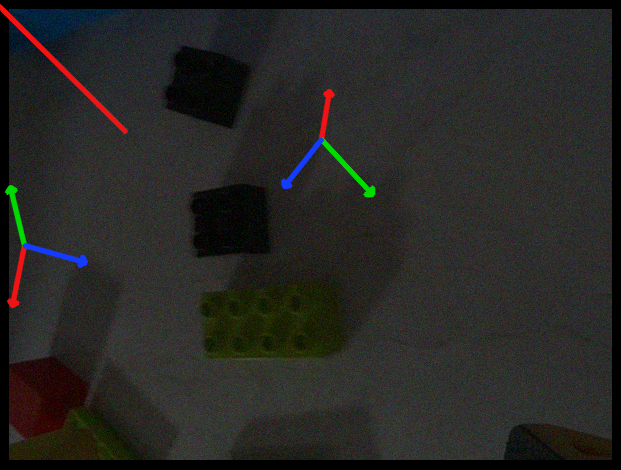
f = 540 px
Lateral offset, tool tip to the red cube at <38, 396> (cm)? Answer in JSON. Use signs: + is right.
{"right_cm": -14.5}
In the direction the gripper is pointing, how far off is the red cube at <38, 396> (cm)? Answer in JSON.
{"result_cm": 16.6}
